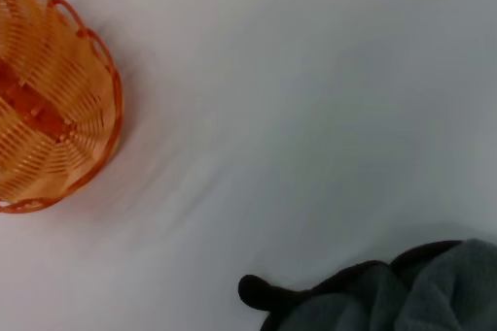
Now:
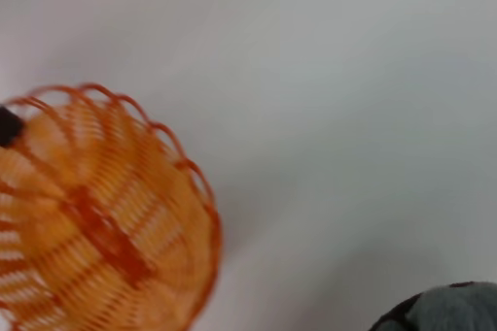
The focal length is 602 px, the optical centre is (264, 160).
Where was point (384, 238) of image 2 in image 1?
[363, 101]
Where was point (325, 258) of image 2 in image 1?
[297, 131]
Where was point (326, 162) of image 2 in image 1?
[289, 18]
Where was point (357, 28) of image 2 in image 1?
out of view
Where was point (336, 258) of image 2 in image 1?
[309, 130]
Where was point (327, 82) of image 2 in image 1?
out of view
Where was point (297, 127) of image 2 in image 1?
out of view
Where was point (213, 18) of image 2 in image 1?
out of view
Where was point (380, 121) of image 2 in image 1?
out of view
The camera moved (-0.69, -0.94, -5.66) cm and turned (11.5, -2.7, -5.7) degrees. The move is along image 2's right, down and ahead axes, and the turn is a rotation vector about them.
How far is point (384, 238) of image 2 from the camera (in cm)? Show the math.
Match in image 1: (363, 101)
Lens distortion: small
Corrected for the turn = (363, 101) rotated by (-11.5, 2.7, 5.7) degrees = (392, 234)
Disparity in x = 392 − 384 = 8 px, too small to triangulate
Depth ≈ 38.2 cm
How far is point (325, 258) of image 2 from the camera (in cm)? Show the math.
Match in image 1: (297, 131)
Lens distortion: small
Corrected for the turn = (297, 131) rotated by (-11.5, 2.7, 5.7) degrees = (323, 257)
Disparity in x = 323 − 325 = -2 px, too small to triangulate
Depth ≈ 38.2 cm
